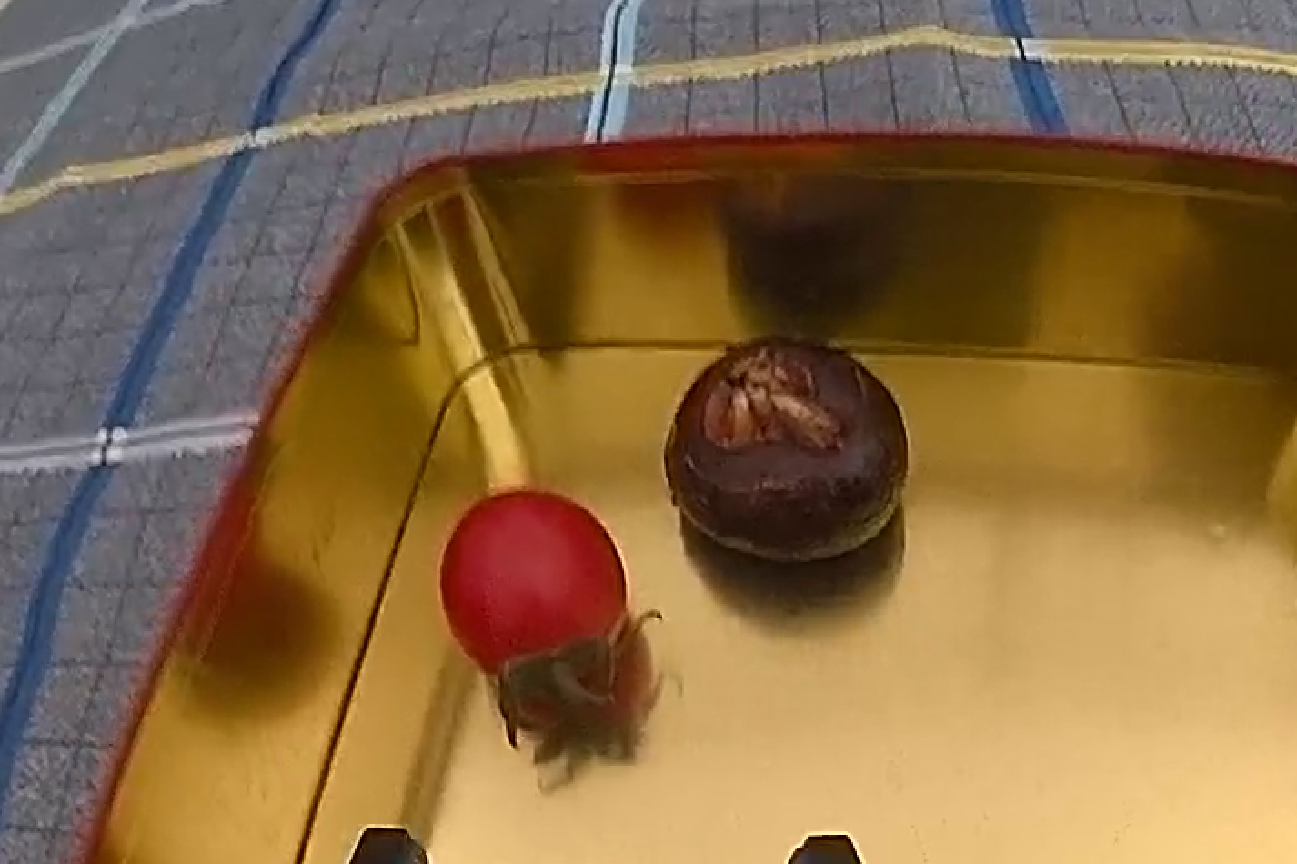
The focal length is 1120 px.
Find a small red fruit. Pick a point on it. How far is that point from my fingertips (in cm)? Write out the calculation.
Where the fingertips would meet: at (599, 860), depth: about 13.1 cm
Small red fruit: at (530, 582), depth: about 15.5 cm
Forward = object depth - fingertip depth = 15.5 - 13.1 = 2.4 cm
Right of the fingertips: about -1.0 cm
Down from the fingertips: about -3.3 cm
Straight-line distance = sqrt(forward^2 + right^2 + down^2) = sqrt(2.4^2 + (-1.0)^2 + (-3.3)^2) = 4.2 cm
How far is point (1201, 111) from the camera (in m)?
0.217
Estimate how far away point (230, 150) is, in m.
0.285
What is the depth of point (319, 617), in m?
0.164
